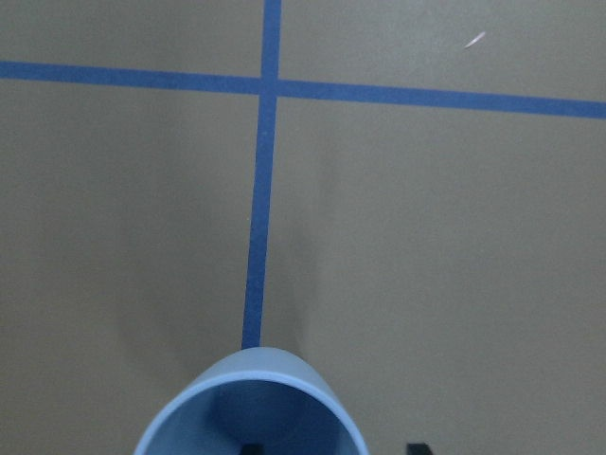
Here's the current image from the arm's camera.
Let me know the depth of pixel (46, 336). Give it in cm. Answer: 25.7 centimeters.
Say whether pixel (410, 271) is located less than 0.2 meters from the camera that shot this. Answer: No.
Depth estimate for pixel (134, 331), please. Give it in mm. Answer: 260 millimeters.
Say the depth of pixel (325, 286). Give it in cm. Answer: 26.4 centimeters.
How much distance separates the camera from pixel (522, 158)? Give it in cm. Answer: 27.2 centimeters.
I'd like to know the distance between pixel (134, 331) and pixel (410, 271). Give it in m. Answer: 0.168 meters.
